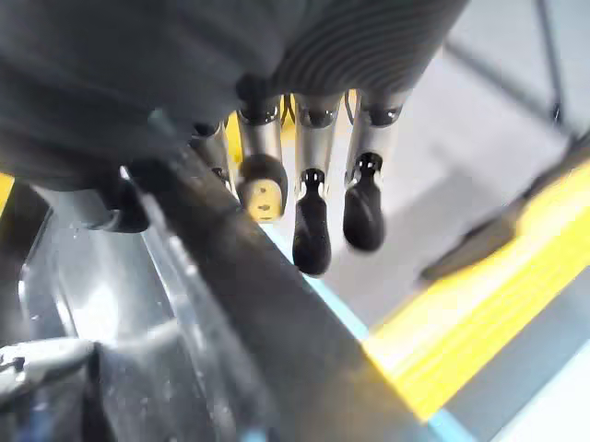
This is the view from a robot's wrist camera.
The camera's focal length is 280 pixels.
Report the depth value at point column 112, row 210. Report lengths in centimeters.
8.8 centimeters
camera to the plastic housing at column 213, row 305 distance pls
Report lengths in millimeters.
65 millimeters
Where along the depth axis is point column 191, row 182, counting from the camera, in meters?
0.092 meters
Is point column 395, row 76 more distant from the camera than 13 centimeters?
No
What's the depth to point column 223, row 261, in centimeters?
7.7 centimeters
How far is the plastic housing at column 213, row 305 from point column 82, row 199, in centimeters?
4.9 centimeters
